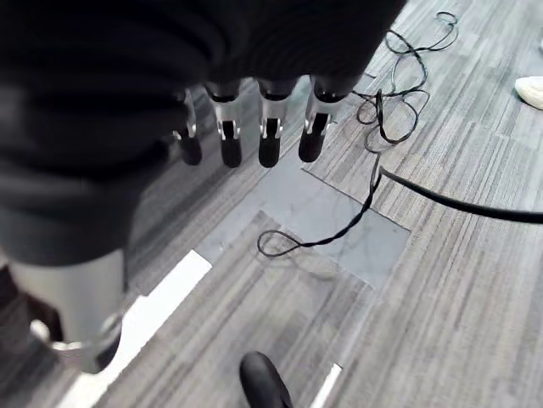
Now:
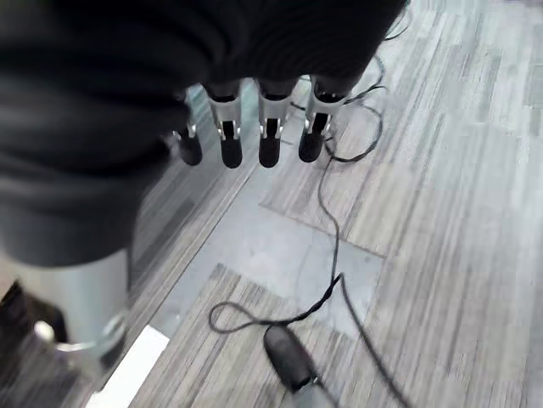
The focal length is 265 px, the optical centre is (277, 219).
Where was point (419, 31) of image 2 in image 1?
on the gripper
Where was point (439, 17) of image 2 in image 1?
on the gripper
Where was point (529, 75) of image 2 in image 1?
out of view
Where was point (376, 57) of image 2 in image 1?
on the gripper
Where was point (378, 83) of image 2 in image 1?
on the gripper
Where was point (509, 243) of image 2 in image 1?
on the gripper
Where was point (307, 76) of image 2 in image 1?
on the gripper
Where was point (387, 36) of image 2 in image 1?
on the gripper
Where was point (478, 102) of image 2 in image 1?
on the gripper
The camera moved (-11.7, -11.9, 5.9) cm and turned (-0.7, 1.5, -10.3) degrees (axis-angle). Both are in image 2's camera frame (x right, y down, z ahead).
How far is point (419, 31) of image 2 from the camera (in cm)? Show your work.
Same point in image 1: it moves with the camera, so can't triangulate
Depth ~ 4.8 cm
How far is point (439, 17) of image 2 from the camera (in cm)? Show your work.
Same point in image 1: it moves with the camera, so can't triangulate
Depth ~ 4.5 cm
